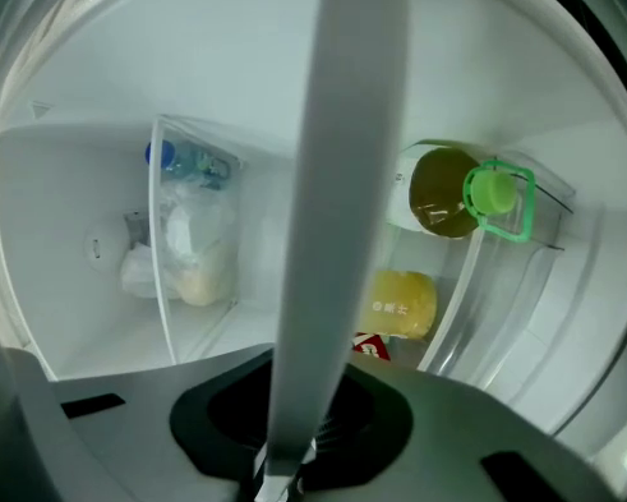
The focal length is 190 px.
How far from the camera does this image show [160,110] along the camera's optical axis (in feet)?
0.47

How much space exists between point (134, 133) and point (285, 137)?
0.23 m

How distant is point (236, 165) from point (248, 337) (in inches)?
15.65

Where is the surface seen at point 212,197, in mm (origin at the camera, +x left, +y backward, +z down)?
(194, -334, -103)

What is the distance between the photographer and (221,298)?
0.44 metres

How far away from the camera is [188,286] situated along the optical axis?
33.1 cm

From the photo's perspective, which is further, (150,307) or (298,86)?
(150,307)

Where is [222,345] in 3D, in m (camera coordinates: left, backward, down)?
(0.192, -0.368, 0.207)

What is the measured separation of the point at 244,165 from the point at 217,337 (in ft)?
1.35

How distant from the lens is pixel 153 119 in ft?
0.50

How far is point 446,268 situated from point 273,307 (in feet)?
1.48

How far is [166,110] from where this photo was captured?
0.15m

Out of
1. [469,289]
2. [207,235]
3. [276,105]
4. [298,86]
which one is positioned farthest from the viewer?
[207,235]

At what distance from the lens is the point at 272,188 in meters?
0.44

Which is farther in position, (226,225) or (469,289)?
(226,225)

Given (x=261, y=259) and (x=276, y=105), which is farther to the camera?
(x=261, y=259)

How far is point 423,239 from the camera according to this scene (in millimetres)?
397

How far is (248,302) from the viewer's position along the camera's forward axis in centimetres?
52.9

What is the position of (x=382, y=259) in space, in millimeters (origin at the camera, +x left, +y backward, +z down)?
(-156, -427, 21)

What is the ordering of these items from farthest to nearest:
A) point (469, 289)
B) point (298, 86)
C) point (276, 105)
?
1. point (469, 289)
2. point (276, 105)
3. point (298, 86)

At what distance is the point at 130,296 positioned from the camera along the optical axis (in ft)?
1.09

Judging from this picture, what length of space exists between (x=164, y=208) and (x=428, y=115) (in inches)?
14.03

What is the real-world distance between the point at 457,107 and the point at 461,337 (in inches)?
9.93
